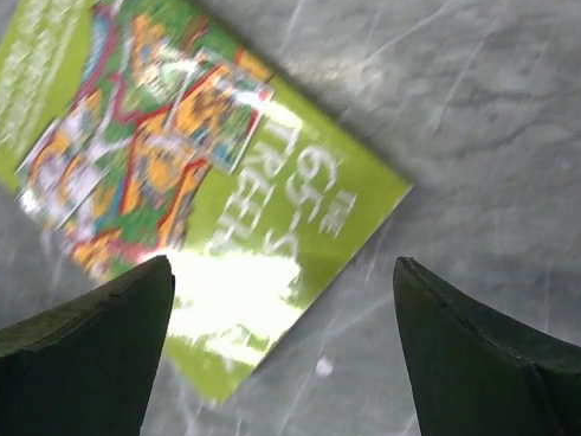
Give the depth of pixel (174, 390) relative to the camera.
approx. 26.1 centimetres
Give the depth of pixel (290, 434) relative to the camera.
approx. 23.9 centimetres
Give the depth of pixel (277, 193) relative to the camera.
approx. 19.0 centimetres
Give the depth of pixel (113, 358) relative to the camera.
approx. 10.4 centimetres
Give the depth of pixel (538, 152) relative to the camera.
approx. 17.6 centimetres
